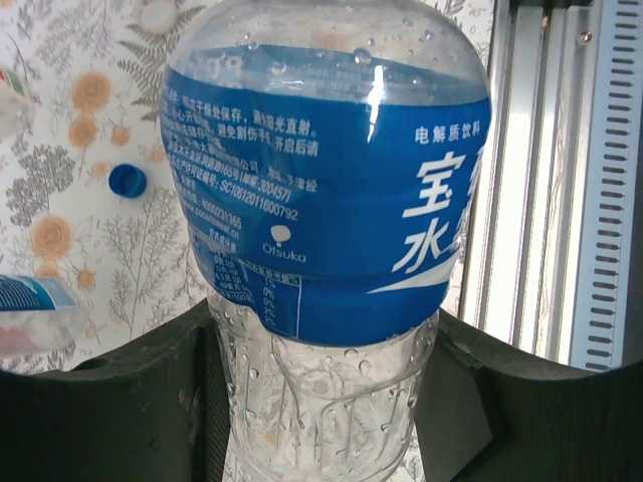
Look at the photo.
How wide is the blue cap at (128, 181), so I know how far to open the claw, in centimetres? Number only.
3.3
How far off is the blue cap at (128, 181) from whoever took this picture, in centimetres? Number only.
36.2
Which is farther from the spot the photo was taken from, the white cap at (159, 15) or the bottle at (325, 123)?
white cap
Based on this photo, what's the distance between the white cap at (159, 15) and the bottle at (325, 123), in centimetres? Number only.
42.0
